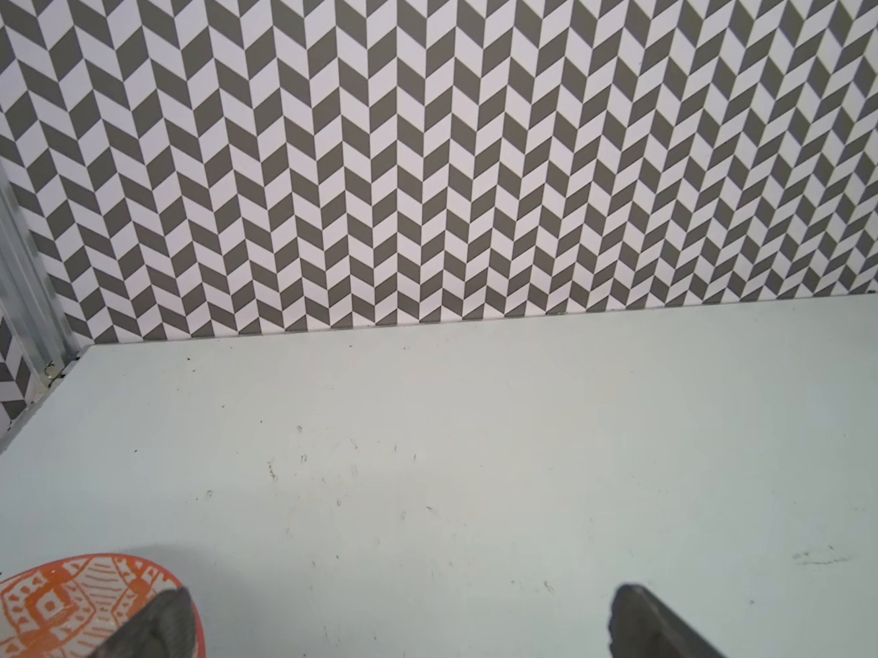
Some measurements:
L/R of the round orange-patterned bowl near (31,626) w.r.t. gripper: left
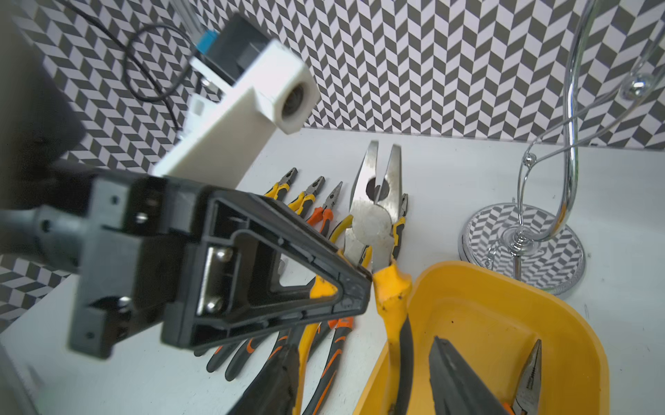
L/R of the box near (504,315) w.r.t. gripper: right
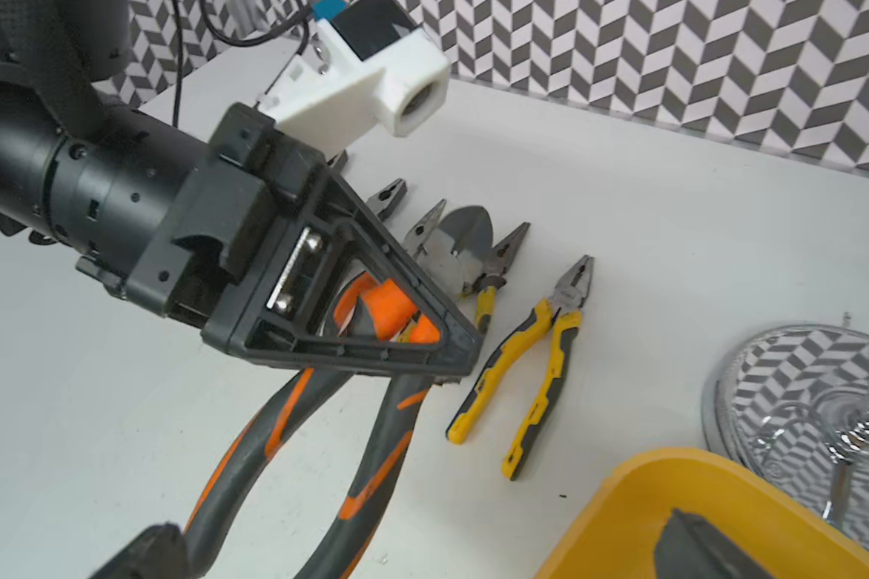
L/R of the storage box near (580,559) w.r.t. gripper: right
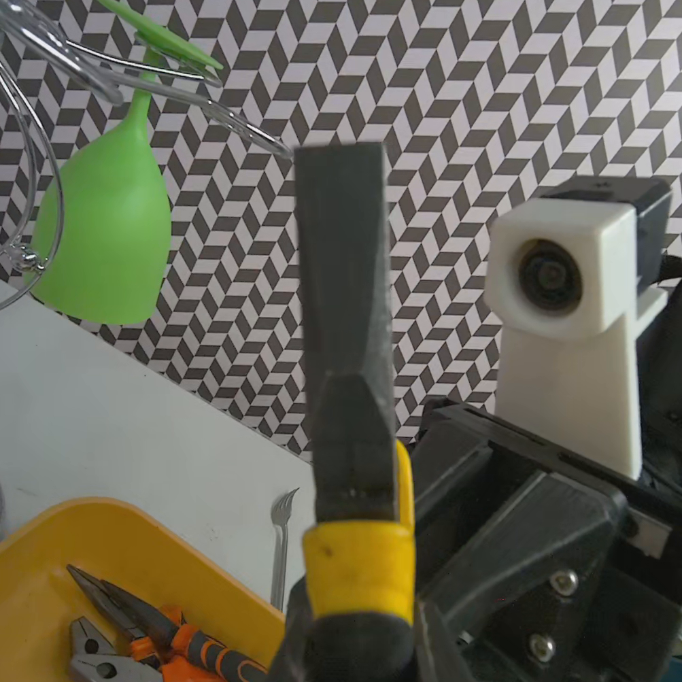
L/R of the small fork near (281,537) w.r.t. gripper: left
